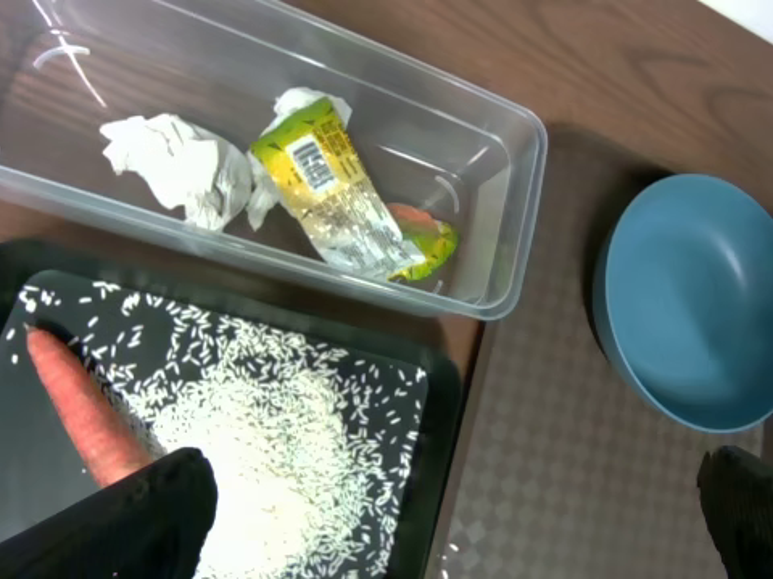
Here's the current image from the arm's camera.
> Give the lateral move that would center the gripper on the carrot at pixel (113, 452). In centimeters, please. Count left as positive.
18.5
> Relative to my gripper, is the shallow black rectangular tray at pixel (8, 262) on the left or the right?
left
> Tell me the along-axis distance from the gripper's tips to the shallow black rectangular tray at pixel (8, 262). In centimeters, please.
19.9
> how far do the fingers have to go forward to get to the carrot at pixel (113, 452)
In centimeters, please.
14.2
